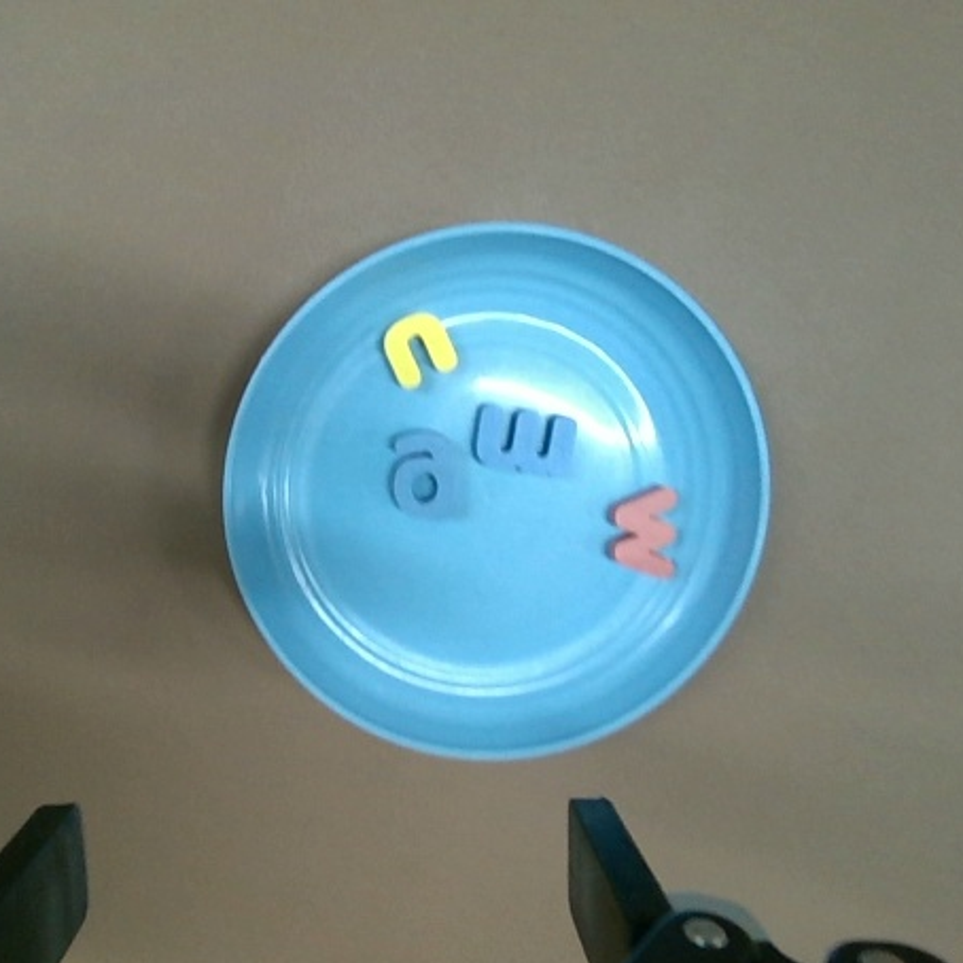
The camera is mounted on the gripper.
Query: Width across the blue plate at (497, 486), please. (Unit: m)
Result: 0.195 m
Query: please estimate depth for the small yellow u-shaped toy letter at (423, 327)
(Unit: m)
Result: 0.296 m
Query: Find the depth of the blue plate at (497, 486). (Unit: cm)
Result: 31.3 cm
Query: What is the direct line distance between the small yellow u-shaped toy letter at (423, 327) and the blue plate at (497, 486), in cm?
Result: 6.6 cm
